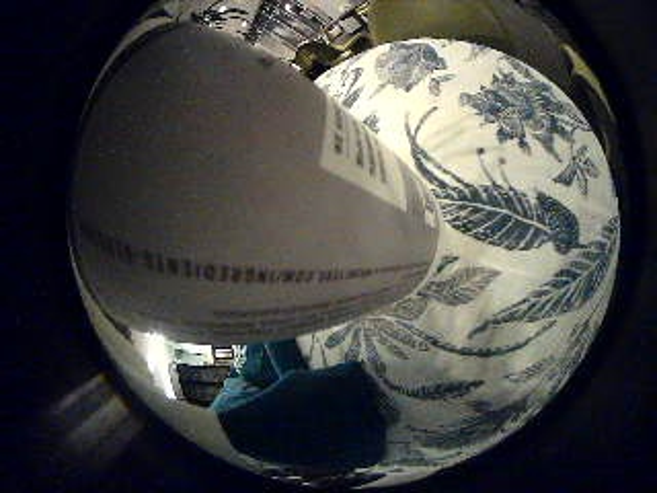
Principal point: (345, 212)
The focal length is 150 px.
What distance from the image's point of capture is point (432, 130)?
96 mm

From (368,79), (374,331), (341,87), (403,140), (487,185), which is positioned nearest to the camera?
(487,185)

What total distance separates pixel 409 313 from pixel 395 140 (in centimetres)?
12.2

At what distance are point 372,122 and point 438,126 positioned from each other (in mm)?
66

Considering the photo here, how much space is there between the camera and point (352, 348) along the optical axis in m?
0.092

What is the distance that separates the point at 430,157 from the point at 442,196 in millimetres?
29

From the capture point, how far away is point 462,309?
5.9cm

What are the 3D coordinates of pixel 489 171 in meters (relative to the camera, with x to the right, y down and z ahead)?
(0.079, -0.020, 0.066)

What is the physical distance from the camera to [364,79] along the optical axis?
17.0cm

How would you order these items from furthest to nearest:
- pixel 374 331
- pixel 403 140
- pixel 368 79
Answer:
pixel 368 79, pixel 403 140, pixel 374 331

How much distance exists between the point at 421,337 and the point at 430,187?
91 millimetres

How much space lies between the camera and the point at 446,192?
0.268ft

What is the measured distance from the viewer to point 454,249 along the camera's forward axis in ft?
0.234

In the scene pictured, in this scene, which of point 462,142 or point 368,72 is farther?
point 368,72

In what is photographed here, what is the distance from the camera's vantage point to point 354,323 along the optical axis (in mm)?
98

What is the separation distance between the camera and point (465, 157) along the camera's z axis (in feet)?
0.255

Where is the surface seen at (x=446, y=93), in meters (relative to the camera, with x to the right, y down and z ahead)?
(0.077, -0.090, 0.092)

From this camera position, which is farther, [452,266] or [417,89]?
[417,89]

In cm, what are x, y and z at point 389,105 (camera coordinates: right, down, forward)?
(3.8, -9.6, 12.9)

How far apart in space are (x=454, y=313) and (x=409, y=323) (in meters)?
0.027

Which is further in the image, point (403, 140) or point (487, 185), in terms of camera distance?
point (403, 140)

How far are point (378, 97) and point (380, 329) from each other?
0.675ft

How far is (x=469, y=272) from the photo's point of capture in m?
0.063
